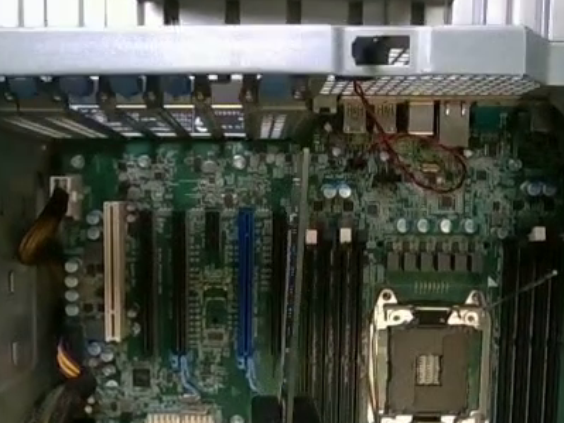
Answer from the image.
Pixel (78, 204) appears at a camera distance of 0.332 meters.
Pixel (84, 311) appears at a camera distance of 0.342 meters.
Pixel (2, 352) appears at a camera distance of 0.271 meters.
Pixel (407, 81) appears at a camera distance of 0.227 meters.
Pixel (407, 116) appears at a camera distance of 0.326 meters.
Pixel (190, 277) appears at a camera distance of 0.347 meters.
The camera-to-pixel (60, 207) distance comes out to 0.285 meters.
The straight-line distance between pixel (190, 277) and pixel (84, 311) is 0.071 meters.
